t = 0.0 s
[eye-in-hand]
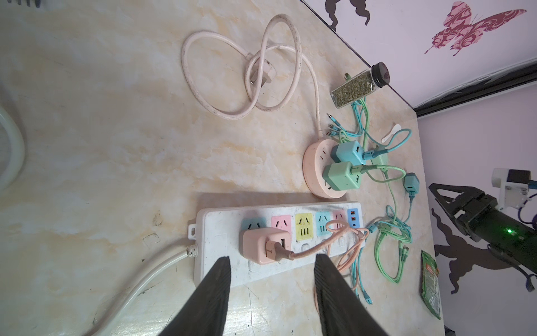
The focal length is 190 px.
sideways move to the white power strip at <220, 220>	53 mm to the left
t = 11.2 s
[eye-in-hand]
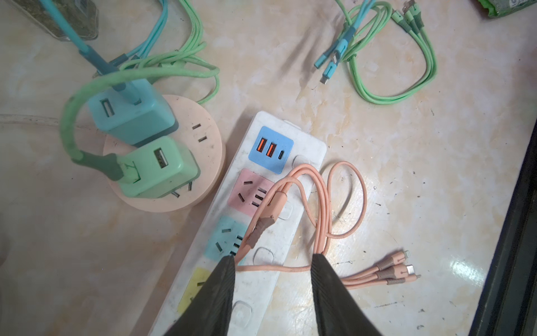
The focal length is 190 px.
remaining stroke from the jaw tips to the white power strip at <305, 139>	109 mm
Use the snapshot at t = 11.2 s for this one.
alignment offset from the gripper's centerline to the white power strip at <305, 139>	35 mm to the right and 23 mm up
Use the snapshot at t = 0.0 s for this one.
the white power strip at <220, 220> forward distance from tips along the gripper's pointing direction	94 mm
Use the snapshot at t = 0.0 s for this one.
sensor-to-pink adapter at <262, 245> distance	179 mm
